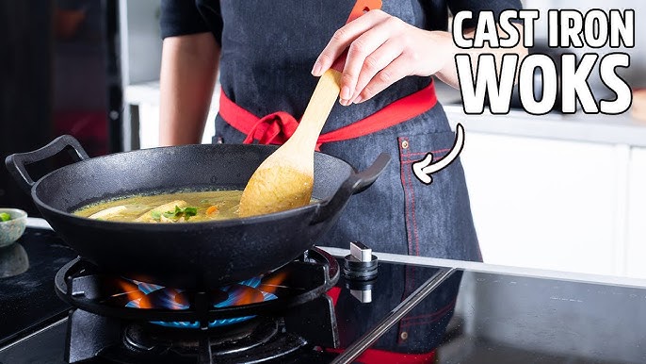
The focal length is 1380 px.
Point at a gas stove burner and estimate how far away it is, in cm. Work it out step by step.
Position in the image: (197, 302)
Edge pixels: (64, 299), (335, 282)
Size in the image = sqrt((335 - 64)**2 + (299 - 282)**2) = 272 px
Actual size ~ 31.9 cm
Distance = focal length * actual size / size in the image = 1380 * 31.9 / 272 = 161.8 cm
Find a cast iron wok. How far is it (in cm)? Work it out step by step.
Position in the image: (184, 240)
Edge pixels: (34, 201), (336, 218)
Size in the image = sqrt((336 - 34)**2 + (218 - 201)**2) = 302 px
Actual size ~ 33.5 cm
Distance = focal length * actual size / size in the image = 1380 * 33.5 / 302 = 153.1 cm
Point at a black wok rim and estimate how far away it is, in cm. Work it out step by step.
Position in the image: (175, 226)
Edge pixels: (34, 201), (356, 173)
Size in the image = sqrt((356 - 34)**2 + (201 - 173)**2) = 323 px
Actual size ~ 34.3 cm
Distance = focal length * actual size / size in the image = 1380 * 34.3 / 323 = 146.5 cm
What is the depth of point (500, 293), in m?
1.80
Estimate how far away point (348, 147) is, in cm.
223.8
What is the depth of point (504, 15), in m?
2.27
